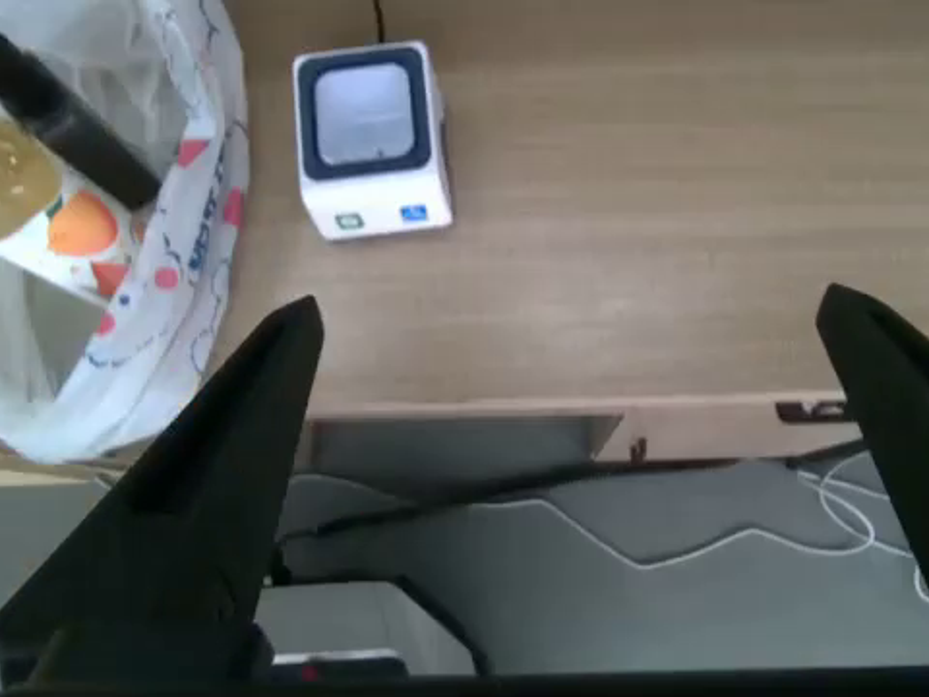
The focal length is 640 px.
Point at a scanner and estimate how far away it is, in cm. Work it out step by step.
Pixel: (370, 134)
Edges: (362, 47), (380, 236)
Apparent size = sqrt((380 - 362)^2 + (236 - 47)^2) = 190 px
Real size: about 12.4 cm
Distance = focal length * real size / apparent size = 640 * 12.4 / 190 = 41.8 cm
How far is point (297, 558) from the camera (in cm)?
106.8
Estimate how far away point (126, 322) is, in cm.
35.6
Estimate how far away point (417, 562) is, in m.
1.06
